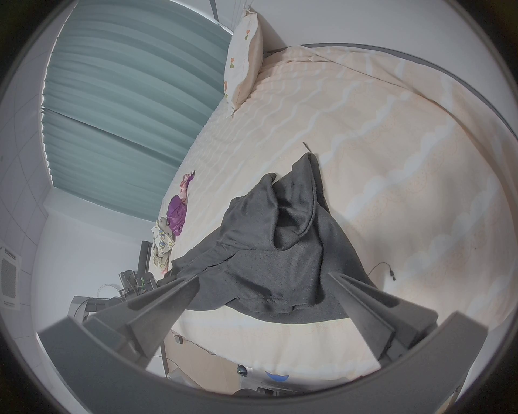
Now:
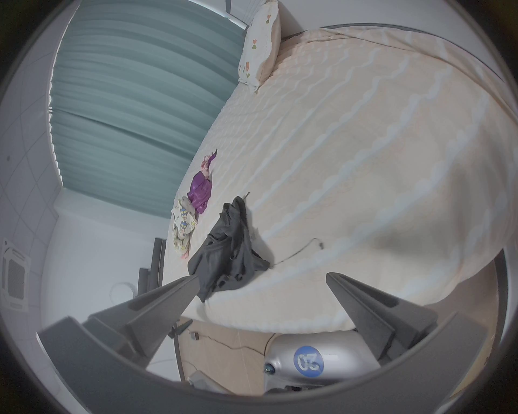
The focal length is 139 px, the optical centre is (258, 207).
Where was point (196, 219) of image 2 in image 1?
[173, 240]
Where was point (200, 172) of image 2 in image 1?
[176, 196]
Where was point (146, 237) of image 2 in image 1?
[134, 239]
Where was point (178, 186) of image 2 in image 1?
[165, 191]
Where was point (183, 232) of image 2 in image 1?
[161, 251]
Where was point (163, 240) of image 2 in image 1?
[150, 244]
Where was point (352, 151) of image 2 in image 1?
hidden
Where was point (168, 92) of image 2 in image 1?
[156, 99]
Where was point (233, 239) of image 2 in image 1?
hidden
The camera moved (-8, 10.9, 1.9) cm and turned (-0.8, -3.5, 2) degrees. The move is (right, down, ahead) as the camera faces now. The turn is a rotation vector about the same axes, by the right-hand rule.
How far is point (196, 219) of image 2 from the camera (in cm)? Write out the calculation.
Match in image 1: (173, 240)
Lens distortion: too large to triangulate
Depth by eye ≈ 61.6 cm
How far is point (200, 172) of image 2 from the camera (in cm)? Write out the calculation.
Match in image 1: (176, 196)
Lens distortion: too large to triangulate
Depth by eye ≈ 57.9 cm
